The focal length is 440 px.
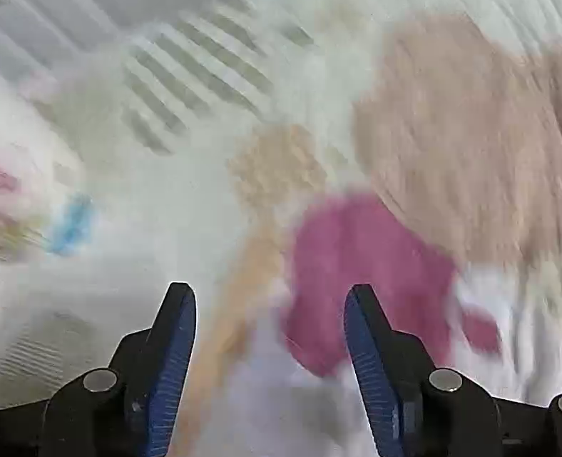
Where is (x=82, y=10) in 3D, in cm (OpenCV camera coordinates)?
(-26.5, -28.7, 49.2)

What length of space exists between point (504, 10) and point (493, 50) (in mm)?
29

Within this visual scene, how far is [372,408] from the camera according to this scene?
9.5 cm

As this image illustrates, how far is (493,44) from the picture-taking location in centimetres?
17.8

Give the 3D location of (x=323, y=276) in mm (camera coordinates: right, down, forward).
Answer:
(17, 19, 176)

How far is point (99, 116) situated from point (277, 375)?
208 millimetres

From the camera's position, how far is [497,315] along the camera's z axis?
0.143 meters

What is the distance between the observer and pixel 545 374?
0.421 feet

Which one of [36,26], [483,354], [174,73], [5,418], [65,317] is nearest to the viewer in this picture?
[5,418]

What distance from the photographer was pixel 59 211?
23.5cm

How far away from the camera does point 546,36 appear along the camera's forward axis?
0.167 metres

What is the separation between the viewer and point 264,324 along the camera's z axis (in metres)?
0.179

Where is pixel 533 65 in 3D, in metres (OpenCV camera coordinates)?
(0.115, -0.070, 0.166)

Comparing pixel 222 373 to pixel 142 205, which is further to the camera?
pixel 142 205

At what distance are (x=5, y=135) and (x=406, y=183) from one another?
0.195 metres

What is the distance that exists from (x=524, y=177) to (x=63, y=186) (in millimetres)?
239

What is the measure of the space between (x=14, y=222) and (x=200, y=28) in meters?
0.167

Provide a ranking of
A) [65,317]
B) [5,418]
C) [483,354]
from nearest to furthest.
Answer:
[5,418], [483,354], [65,317]

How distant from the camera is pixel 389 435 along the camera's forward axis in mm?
81

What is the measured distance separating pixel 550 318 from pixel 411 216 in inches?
2.69

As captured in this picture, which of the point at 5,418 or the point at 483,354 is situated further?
the point at 483,354

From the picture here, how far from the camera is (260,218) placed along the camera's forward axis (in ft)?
0.646

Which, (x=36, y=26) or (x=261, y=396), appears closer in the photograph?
(x=261, y=396)
